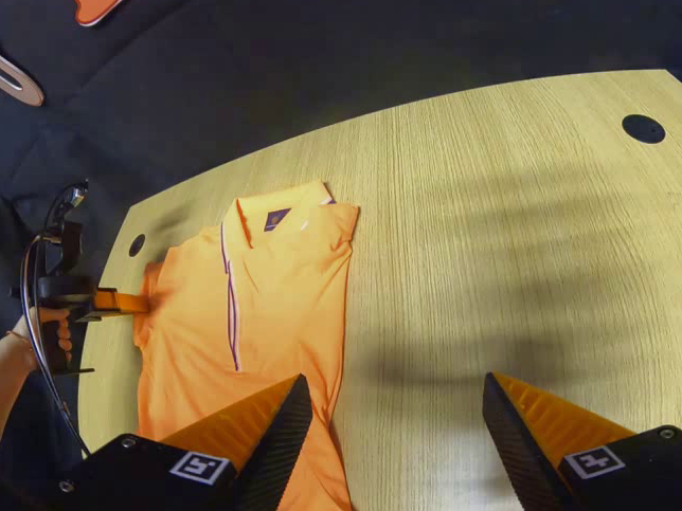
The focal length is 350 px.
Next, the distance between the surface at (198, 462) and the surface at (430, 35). 0.471 m
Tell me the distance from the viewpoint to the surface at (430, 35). 0.324 m
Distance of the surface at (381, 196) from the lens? 0.378 m
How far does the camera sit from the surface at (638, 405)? 0.154 m
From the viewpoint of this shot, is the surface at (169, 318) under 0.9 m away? yes
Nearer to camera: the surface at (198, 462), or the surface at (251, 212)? the surface at (198, 462)
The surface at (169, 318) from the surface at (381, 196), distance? 0.352 m
